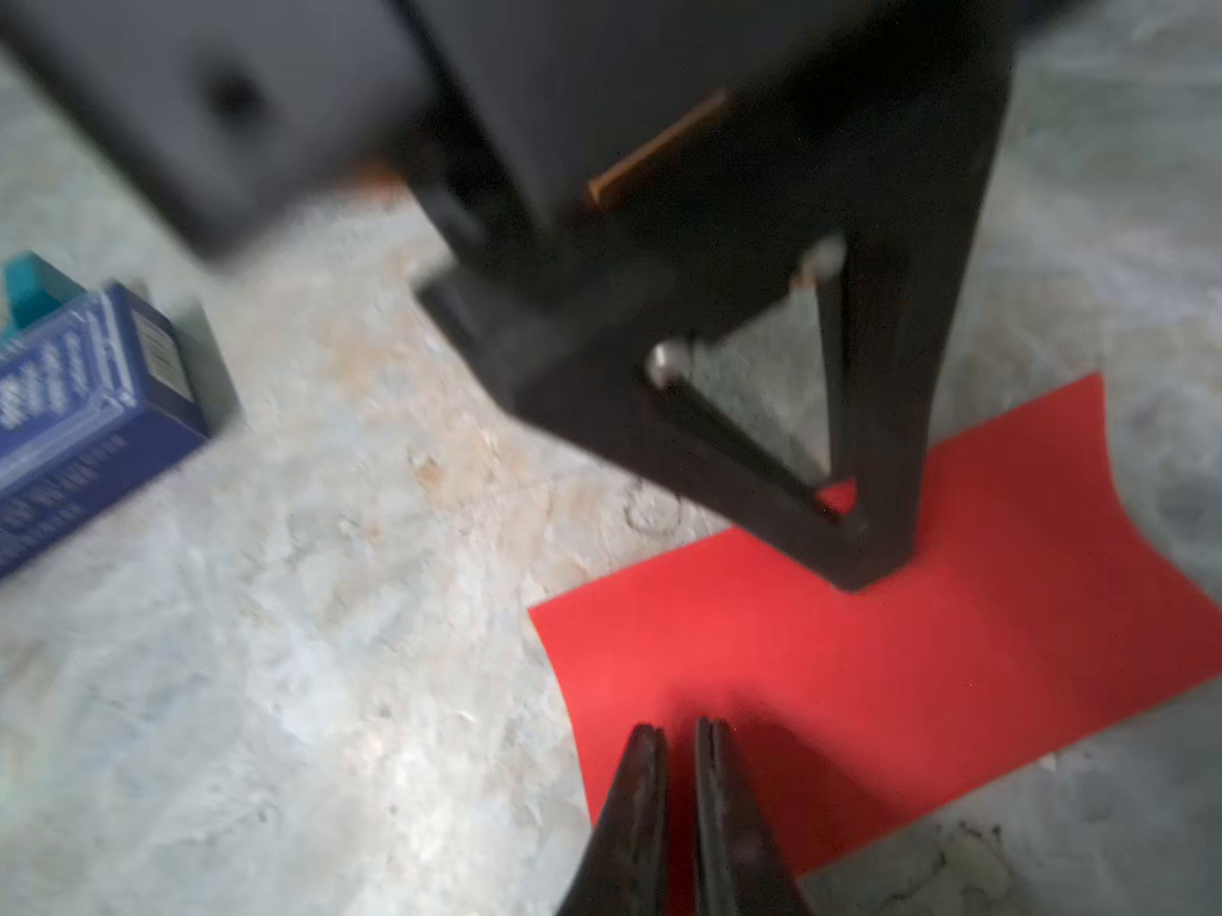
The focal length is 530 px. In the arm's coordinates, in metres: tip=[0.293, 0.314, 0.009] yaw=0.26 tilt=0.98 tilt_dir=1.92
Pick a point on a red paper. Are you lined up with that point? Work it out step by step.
Red paper: at (888, 695)
Going straight down, the gripper lands at: (676, 763)
Gap right in the image ≈ 0.040 m
Gap up in the image ≈ 0.010 m
Image right, in the arm's axes = (cos(yaw), sin(yaw)) = (cos(0.26), sin(0.26)) = (0.966, 0.257)
Image up, in the arm's axes = (-sin(yaw), cos(yaw)) = (-0.257, 0.966)
Move = gap right · image right + gap up · image up = 0.040 · (0.966, 0.257) + 0.010 · (-0.257, 0.966) = (0.036, 0.020) m
Goal = tip + move = (0.293, 0.314) + (0.036, 0.020) = (0.329, 0.334) m
Distance to move = √(0.036² + 0.020²) = 0.041 m
Lined up (within 0.02 m)? 0.041 ≥ 0.02, so no
